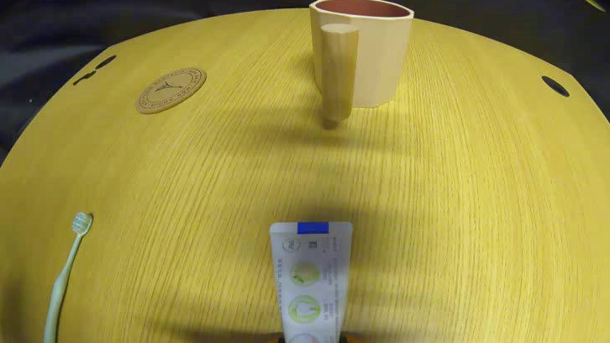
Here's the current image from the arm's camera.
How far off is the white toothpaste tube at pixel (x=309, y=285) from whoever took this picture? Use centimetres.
11.1 cm
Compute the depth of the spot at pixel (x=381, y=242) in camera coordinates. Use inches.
6.1 in
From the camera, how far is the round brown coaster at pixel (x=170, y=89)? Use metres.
0.285 m
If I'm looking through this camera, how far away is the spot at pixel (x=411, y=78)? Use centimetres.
25.9 cm
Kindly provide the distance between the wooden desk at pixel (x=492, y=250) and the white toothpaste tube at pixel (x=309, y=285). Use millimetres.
130 mm
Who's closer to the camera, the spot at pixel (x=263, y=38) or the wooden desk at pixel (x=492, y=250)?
the wooden desk at pixel (x=492, y=250)
